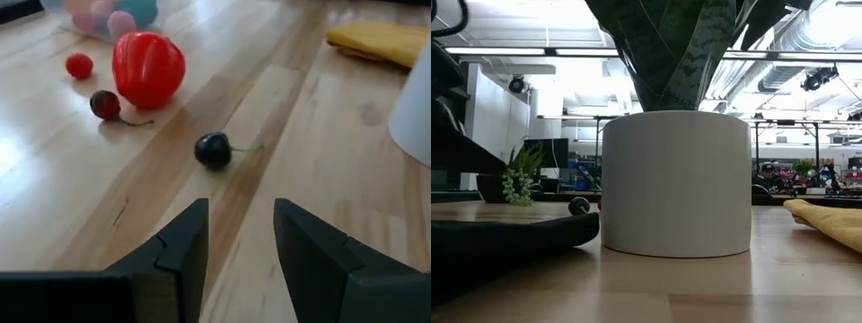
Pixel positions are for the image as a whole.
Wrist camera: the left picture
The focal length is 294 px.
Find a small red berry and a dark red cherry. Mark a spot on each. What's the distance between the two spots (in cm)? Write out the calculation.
Small red berry: pixel (81, 64), depth ≈ 27.7 cm
Dark red cherry: pixel (105, 104), depth ≈ 22.6 cm
Offset across the image ≈ 6.5 cm
Depth offset = 27.7 − 22.6 = 5.1 cm
Total distance = √(offset across the image² + depth offset²) = √(6.5² + 5.1²) = 8.3 cm
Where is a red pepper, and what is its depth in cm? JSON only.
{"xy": [148, 67], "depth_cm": 22.3}
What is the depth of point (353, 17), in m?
0.46
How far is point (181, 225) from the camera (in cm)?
8.1
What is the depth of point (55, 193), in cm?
17.9
